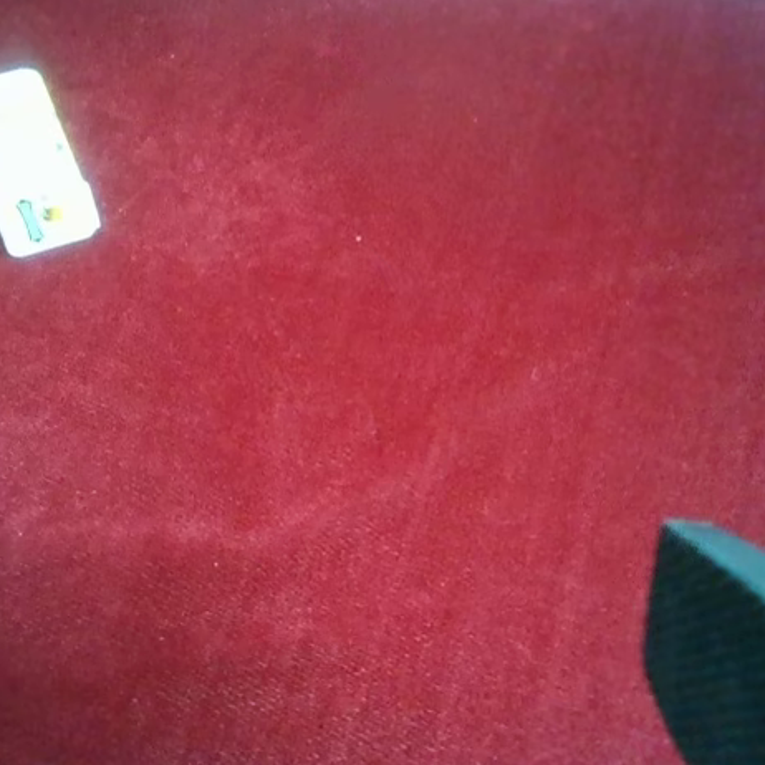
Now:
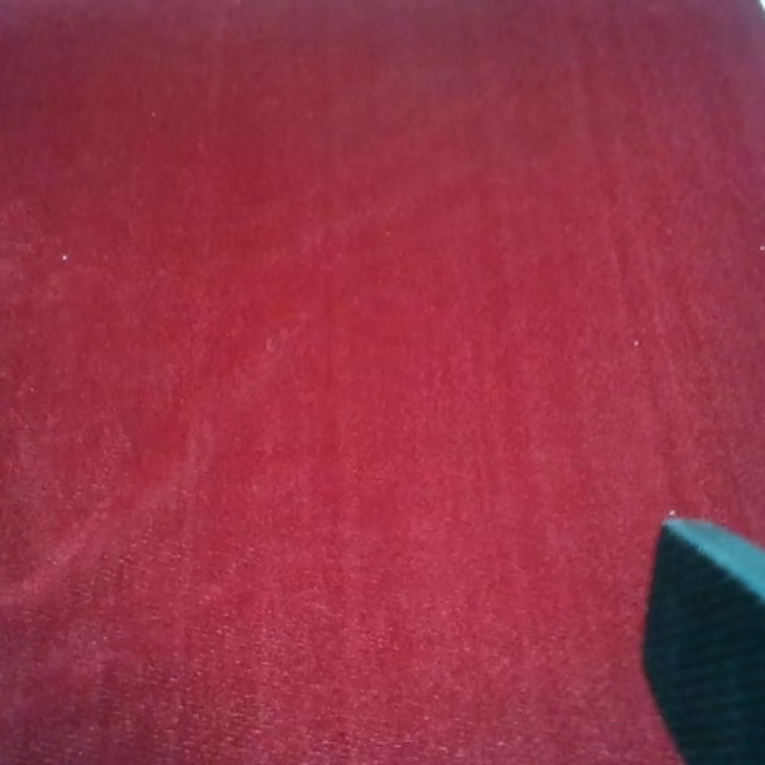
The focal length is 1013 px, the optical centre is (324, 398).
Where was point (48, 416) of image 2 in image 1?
[307, 384]
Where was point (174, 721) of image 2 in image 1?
[355, 710]
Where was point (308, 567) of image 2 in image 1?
[520, 604]
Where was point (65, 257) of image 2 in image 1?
[359, 238]
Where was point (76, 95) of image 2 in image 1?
[408, 86]
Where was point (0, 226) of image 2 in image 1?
[307, 194]
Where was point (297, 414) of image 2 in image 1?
[545, 450]
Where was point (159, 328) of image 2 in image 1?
[431, 329]
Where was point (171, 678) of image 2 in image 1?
[362, 667]
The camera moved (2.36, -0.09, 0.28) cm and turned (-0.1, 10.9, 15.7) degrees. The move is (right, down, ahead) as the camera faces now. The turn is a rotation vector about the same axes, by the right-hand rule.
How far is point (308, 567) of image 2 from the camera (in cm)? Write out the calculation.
In image 1: (520, 604)
Lens distortion: small
Corrected for the turn = (520, 604) rotated by (0.1, -10.9, -15.7) degrees = (374, 564)
Parallax in x = 374 - 308 = 66 px
Pixels from centre = 374 - 324 = 50 px
Depth = (focal length * move right - pixels from centre * move ahead) / parallax = (1013 * 2.36 - 50 * 0.28) / 66 = (2390.68 - 14) / 66 = 2376.68 / 66 = 36.0 cm
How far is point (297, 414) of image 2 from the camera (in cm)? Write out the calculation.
In image 1: (545, 450)
Lens distortion: small
Corrected for the turn = (545, 450) rotated by (0.1, -10.9, -15.7) degrees = (357, 413)
Parallax in x = 357 - 297 = 60 px
Pixels from centre = 357 - 324 = 33 px
Depth = (focal length * move right - pixels from centre * move ahead) / parallax = (1013 * 2.36 - 33 * 0.28) / 60 = (2390.68 - 9.24) / 60 = 2381.44 / 60 = 39.7 cm
